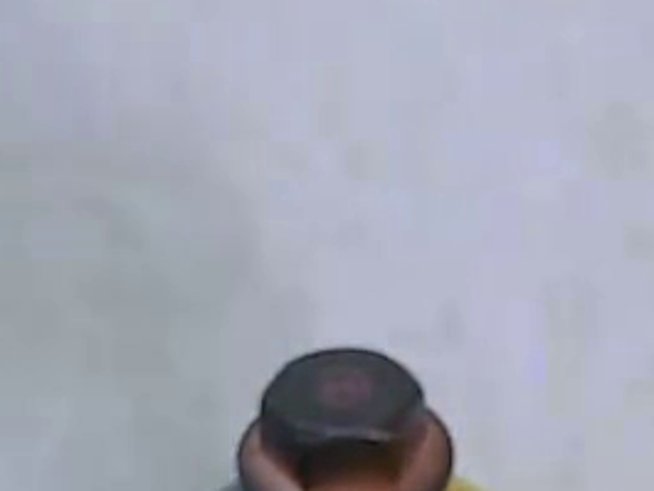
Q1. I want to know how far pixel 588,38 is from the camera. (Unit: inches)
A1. 6.5

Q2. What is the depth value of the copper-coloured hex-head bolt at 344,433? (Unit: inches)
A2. 4.1

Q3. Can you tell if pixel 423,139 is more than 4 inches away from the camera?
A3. yes

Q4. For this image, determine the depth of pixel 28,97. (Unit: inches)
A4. 7.1

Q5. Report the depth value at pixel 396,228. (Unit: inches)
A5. 6.7

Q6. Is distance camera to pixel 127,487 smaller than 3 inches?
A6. no

